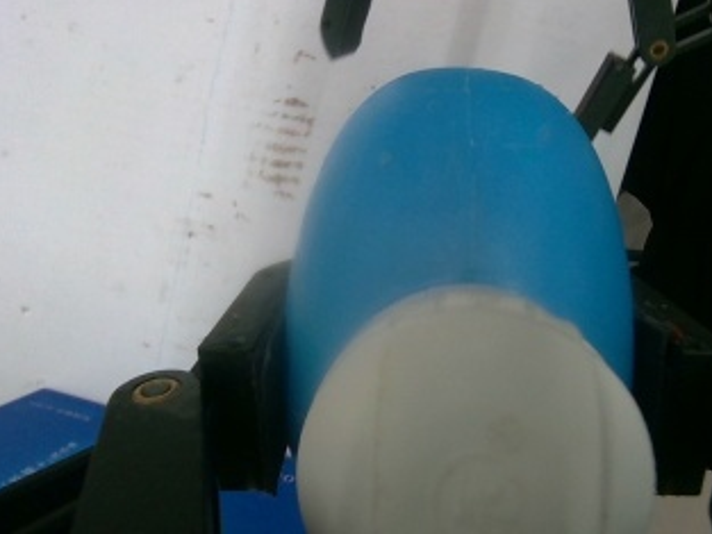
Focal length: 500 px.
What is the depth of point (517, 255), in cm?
6.9
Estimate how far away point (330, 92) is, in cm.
35.5
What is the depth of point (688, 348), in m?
0.072
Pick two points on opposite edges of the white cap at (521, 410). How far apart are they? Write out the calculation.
Physical span ≈ 4.0 cm
Endpoints: (310, 410), (638, 410)
Apparent span = 638 − 310 = 328 px
